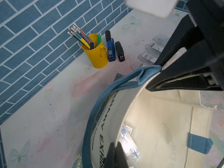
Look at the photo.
Input: How far is the bag @ (158, 123) from me, looking through this camera?
Output: The bag @ (158, 123) appears at a camera distance of 22.9 centimetres.
Input: How far does the camera sit from the blue stapler @ (111, 49)?
Output: From where the picture was taken, the blue stapler @ (111, 49) is about 47.8 centimetres away.
Input: Distance from camera to the spot at (88, 74): does it exceed 30 centimetres? (yes/no)
Output: yes
Input: Distance, the bag @ (158, 123) to the spot at (193, 48)?
Output: The 3D distance between the bag @ (158, 123) and the spot at (193, 48) comes to 19.7 centimetres.
Input: What distance separates the black stapler @ (119, 51) from the camera?
Output: The black stapler @ (119, 51) sits 45.8 centimetres from the camera.
Input: Estimate depth: the spot at (193, 48).
Output: From the viewpoint of this photo, the spot at (193, 48) is 8.5 centimetres away.
Input: Estimate depth: the spot at (96, 60).
Output: Measured from the camera, the spot at (96, 60) is 45.3 centimetres away.
Input: Depth-wise, the spot at (202, 122) or the spot at (85, 15): which comes first?
Output: Between the spot at (202, 122) and the spot at (85, 15), the one more in the foreground is the spot at (202, 122).
